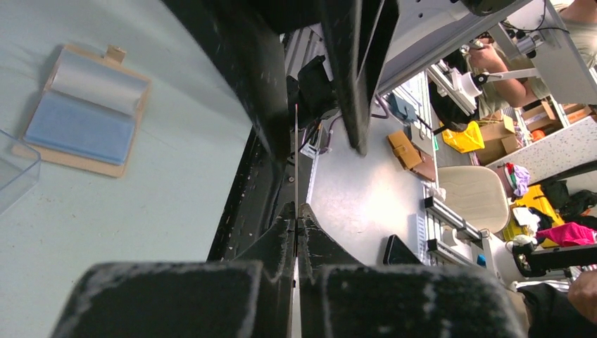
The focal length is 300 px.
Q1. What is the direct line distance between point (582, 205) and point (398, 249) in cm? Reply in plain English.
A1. Approximately 429.3 cm.

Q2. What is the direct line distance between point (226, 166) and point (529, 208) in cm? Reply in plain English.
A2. Approximately 375.6 cm.

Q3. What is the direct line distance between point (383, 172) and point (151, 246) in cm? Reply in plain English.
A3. Approximately 54.4 cm.

